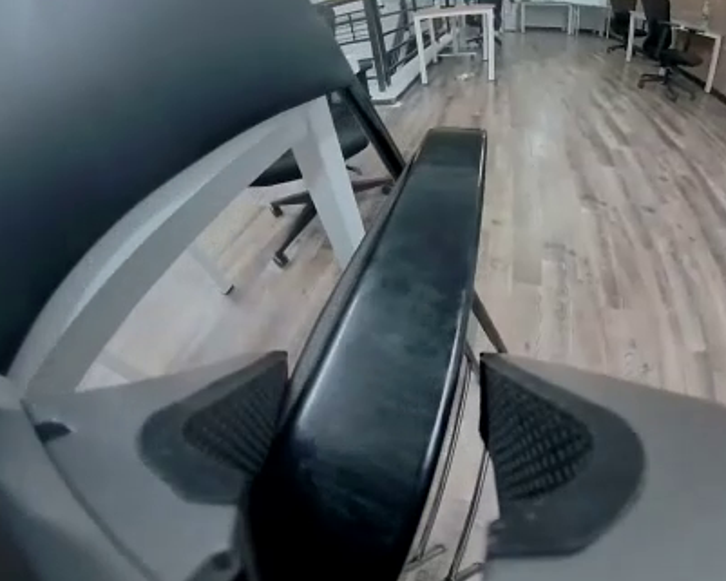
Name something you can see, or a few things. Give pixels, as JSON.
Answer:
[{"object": "padded seat", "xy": [411, 274]}]

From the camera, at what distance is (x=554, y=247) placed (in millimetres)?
894

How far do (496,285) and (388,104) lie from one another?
2073 mm

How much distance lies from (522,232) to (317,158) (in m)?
0.933

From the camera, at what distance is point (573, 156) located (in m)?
1.143

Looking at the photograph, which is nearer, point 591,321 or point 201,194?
point 201,194

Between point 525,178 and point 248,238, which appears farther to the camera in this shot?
point 248,238

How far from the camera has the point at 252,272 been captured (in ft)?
3.934

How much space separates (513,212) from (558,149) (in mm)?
676

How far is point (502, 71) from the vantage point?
2175 millimetres

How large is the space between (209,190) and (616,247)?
1.256m

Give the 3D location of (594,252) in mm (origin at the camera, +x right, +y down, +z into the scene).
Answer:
(863, -97, 829)

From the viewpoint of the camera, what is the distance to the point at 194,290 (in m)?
1.219

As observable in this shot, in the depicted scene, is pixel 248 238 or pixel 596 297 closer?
pixel 596 297

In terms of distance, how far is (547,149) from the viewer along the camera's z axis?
48.25 inches

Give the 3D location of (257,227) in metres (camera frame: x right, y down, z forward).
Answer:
(-0.567, -0.322, 1.395)

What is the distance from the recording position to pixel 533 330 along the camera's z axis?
0.768 meters

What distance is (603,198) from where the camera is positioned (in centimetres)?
94.4
